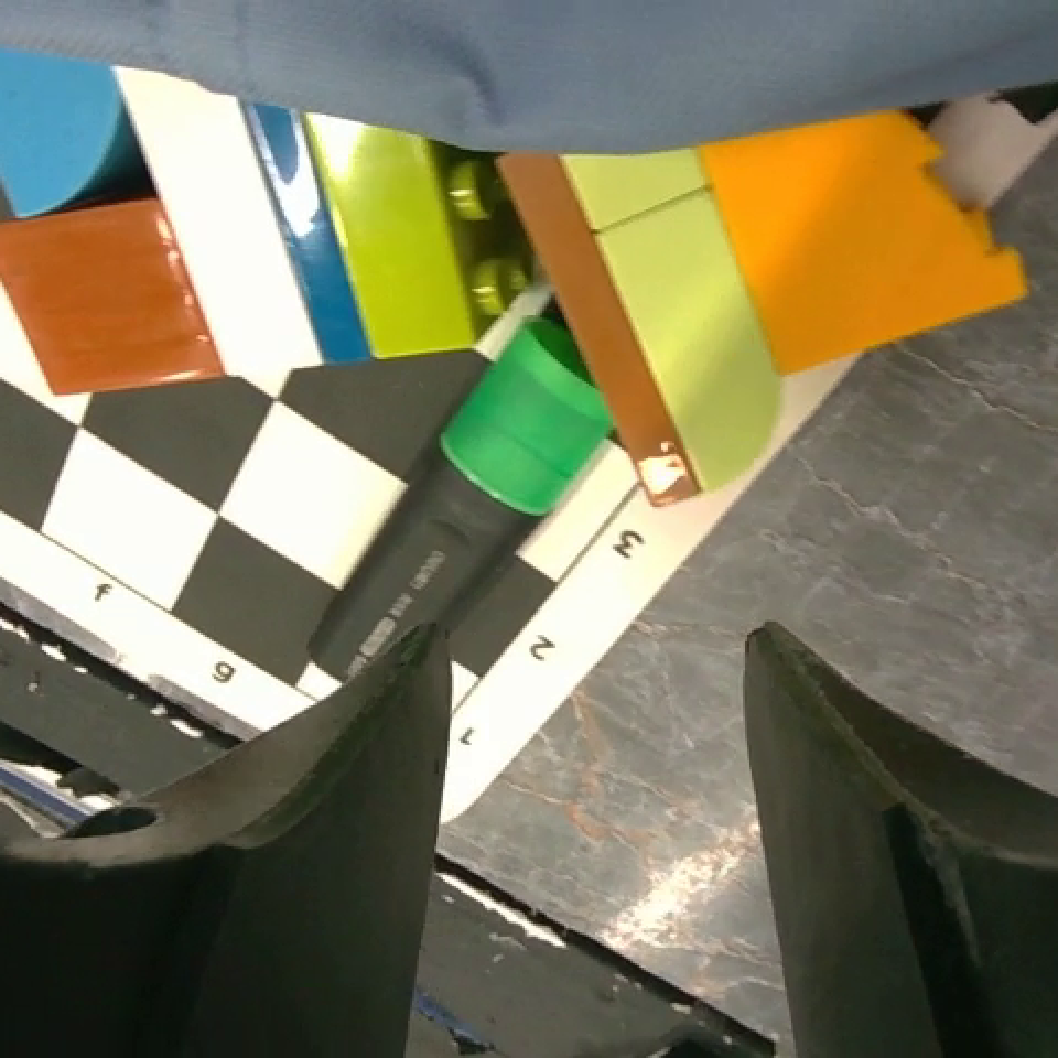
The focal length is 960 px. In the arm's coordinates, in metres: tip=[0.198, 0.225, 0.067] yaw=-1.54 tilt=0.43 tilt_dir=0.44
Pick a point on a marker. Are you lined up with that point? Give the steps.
Marker: at (519, 441)
Going straight down, the gripper lands at: (650, 478)
Offset right in the image ≈ -0.024 m
Offset up in the image ≈ 0.014 m
Image right, in the arm's axes = (cos(yaw), sin(yaw)) = (cos(-1.54), sin(-1.54)) = (0.031, -1.000)
Image up, in the arm's axes = (-sin(yaw), cos(yaw)) = (1.000, 0.031)
Move = offset right · image right + offset up · image up = -0.024 · (0.031, -1.000) + 0.014 · (1.000, 0.031) = (0.013, 0.024) m
New position = tip + move = (0.198, 0.225) + (0.013, 0.024) = (0.211, 0.249) m
Length of the move = √(0.013² + 0.024²) = 0.027 m
Lined up (within 0.02 m)? 0.027 ≥ 0.02, so no
